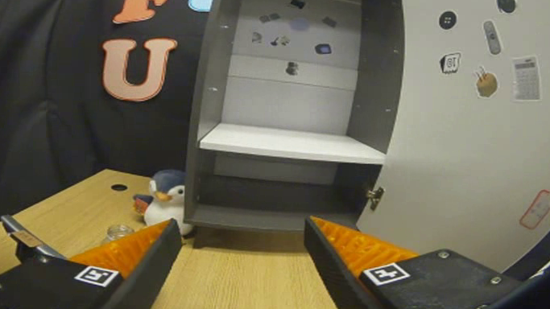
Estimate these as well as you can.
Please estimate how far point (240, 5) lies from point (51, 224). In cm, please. 91.9
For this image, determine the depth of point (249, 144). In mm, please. 552
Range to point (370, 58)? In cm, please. 64.9
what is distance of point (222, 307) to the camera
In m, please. 0.386
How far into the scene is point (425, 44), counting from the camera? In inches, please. 14.3
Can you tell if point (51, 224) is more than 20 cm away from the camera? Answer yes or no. yes
